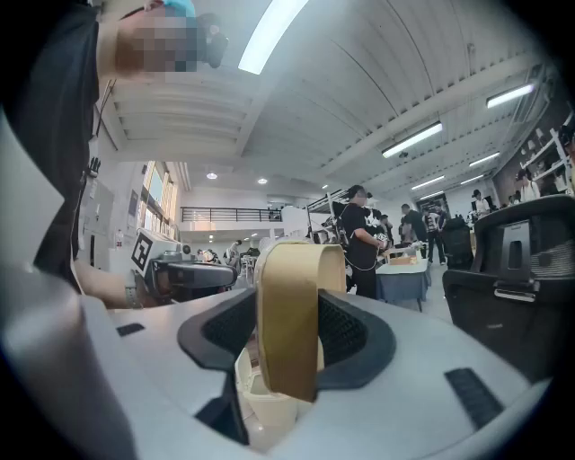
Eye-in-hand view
What's the depth to the surface at x=389, y=166? No need to be exact.
3.0 meters
how far past the surface at x=286, y=151 is the surface at x=381, y=178, depth-wise
No need to be exact.
1.2 meters
For this image, determine the depth of the surface at x=355, y=153. No need to be exact.
2.3 meters
How much extra depth does the surface at x=266, y=200 have over the container at x=287, y=315? No need to be exact.
8.0 meters
